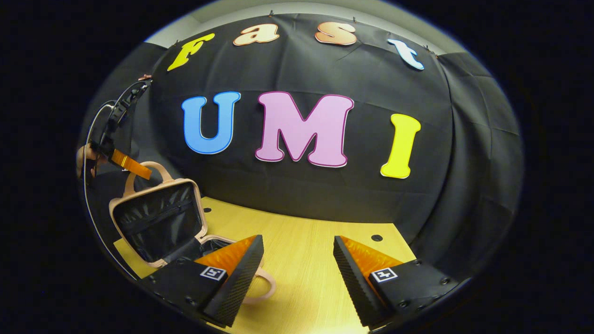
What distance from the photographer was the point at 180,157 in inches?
25.52

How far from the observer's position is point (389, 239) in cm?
50.0

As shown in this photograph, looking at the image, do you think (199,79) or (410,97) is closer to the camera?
(410,97)

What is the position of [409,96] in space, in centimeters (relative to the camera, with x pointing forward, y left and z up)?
(44.6, -48.8, 35.7)

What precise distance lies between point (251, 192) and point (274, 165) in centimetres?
20.4

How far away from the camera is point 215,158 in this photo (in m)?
0.618

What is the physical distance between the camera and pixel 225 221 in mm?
606

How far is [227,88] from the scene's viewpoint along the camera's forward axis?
20.25 inches

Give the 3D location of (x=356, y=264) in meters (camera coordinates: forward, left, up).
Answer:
(0.081, -0.043, -0.080)

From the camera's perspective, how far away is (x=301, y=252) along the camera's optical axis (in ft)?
1.516

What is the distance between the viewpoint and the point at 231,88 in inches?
20.25

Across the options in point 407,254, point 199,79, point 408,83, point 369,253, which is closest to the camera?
point 369,253

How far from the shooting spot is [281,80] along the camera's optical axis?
0.493 m

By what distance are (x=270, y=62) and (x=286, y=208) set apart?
74.3 cm

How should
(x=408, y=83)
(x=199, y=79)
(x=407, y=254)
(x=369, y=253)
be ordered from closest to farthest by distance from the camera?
(x=369, y=253), (x=407, y=254), (x=408, y=83), (x=199, y=79)

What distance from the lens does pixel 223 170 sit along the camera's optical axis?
0.647 metres

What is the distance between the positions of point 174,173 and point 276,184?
655mm

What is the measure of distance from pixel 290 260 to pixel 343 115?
0.611 m

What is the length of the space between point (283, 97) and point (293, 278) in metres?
0.696

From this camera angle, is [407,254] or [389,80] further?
[389,80]

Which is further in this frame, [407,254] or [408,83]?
[408,83]

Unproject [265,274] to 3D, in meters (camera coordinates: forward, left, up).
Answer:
(0.316, 0.091, -0.343)

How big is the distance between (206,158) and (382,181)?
0.802 m
